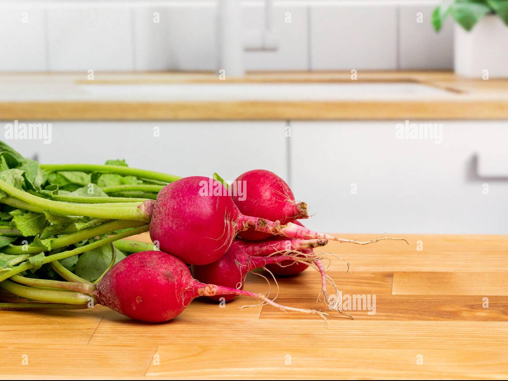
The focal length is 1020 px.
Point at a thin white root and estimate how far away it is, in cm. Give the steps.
Position in the image: (363, 243)
Edge pixels: (326, 238), (408, 242)
Size in pixels = √((408 − 326)² + (242 − 238)²) = 82 px
True size ≈ 3.9 cm
Distance from the camera = focal length × true size / size in pixels = 1020 × 3.9 / 82 = 48.5 cm
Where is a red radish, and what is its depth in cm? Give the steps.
Position in the image: (209, 222)
Edge pixels: (141, 210), (391, 238)
Size in pixels = √((391 − 141)² + (238 − 210)²) = 252 px
True size ≈ 11.3 cm
Distance from the camera = focal length × true size / size in pixels = 1020 × 11.3 / 252 = 45.7 cm
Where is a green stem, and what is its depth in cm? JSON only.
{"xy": [50, 203], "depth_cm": 46.5}
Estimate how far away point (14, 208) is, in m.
0.50
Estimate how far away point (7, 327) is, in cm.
45.7
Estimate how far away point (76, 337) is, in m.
0.44
